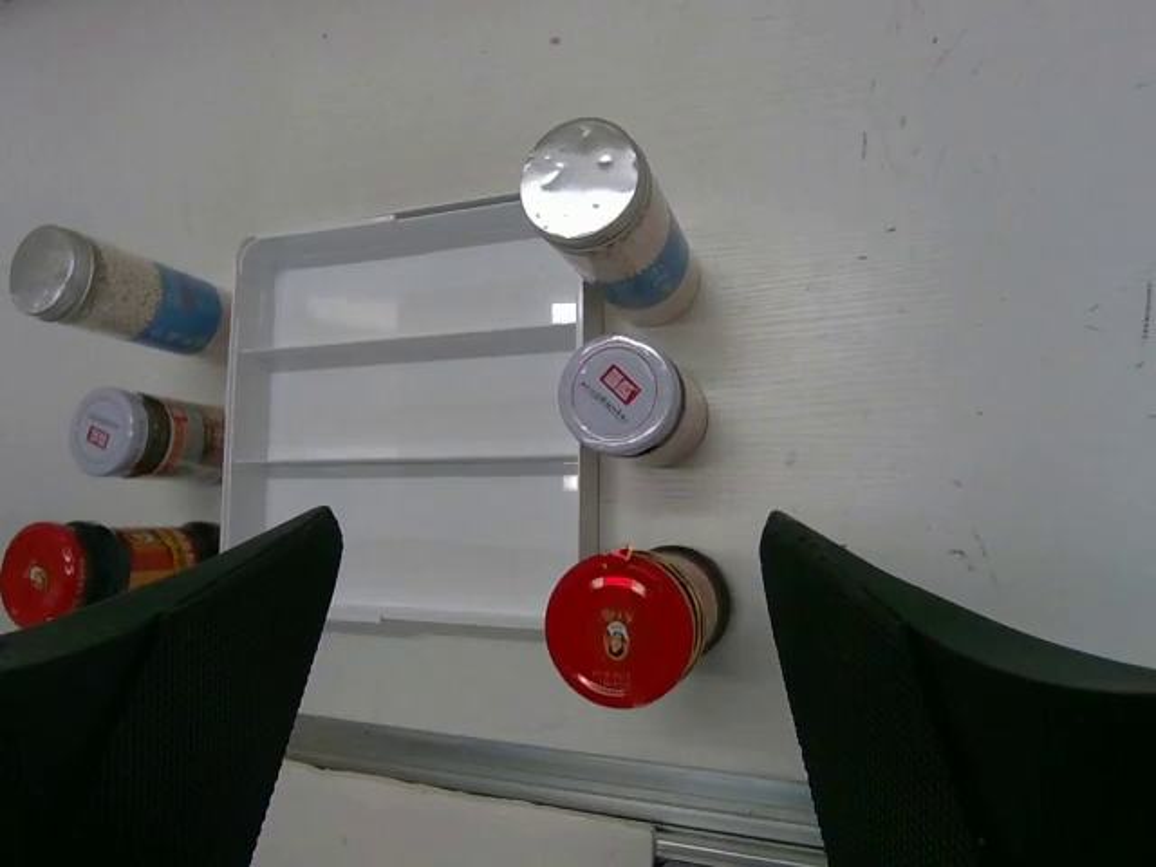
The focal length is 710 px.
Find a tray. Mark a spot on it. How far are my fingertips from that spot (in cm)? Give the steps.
Where the fingertips would meet: at (548, 523), depth ≈ 14.9 cm
Tray: at (403, 342), depth ≈ 49.3 cm
Ahead = object depth − fingertip depth = 49.3 − 14.9 = 34.4 cm
Right of the fingertips ≈ -11.6 cm
Down from the fingertips ≈ -8.8 cm
Distance = √(ahead² + right² + down²) = √(34.4² + (-11.6)² + (-8.8)²) = 37.4 cm
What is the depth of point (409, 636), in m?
0.487
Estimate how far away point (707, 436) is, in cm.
43.0
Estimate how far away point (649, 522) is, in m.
0.438
